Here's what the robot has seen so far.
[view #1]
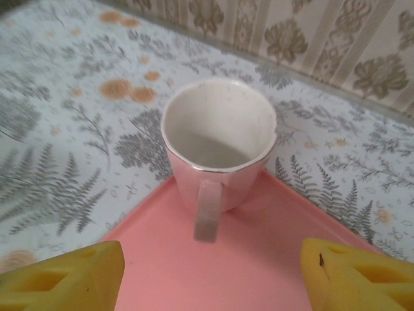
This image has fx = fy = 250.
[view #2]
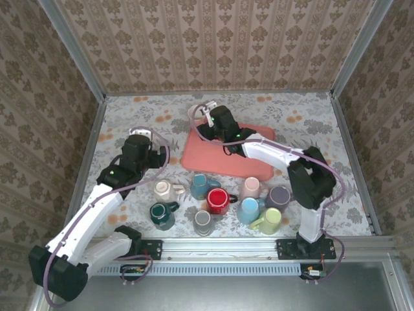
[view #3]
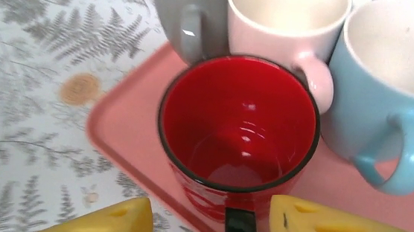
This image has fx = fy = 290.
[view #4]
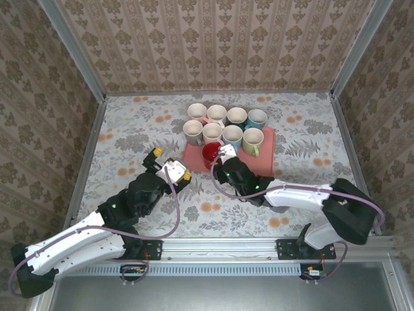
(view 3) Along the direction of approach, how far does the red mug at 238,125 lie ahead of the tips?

124 mm.

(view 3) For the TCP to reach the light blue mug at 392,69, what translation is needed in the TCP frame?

132 mm right, 4 mm up, 125 mm forward.

